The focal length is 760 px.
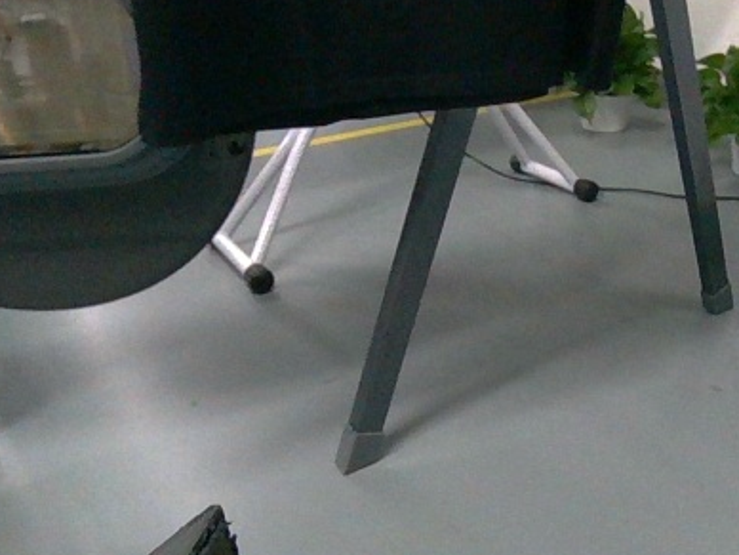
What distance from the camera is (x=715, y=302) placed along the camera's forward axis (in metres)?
1.122

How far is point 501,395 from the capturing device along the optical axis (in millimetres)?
1038

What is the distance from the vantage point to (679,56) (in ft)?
2.956

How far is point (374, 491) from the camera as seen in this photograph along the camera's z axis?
88.5 centimetres

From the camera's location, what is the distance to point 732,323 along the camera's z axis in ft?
3.832

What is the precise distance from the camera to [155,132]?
0.589 m

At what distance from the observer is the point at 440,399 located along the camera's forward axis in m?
1.042

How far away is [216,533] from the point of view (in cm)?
9.6
